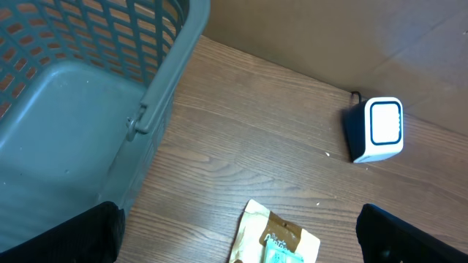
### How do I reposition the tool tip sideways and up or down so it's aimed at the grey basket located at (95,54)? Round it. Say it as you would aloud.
Left by nine inches, up by one inch

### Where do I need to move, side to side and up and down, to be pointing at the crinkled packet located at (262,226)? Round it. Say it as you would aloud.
Right by two inches, down by ten inches

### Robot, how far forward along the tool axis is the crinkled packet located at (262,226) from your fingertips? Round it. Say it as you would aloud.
Nine inches

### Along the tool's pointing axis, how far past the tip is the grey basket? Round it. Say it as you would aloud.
Thirteen inches

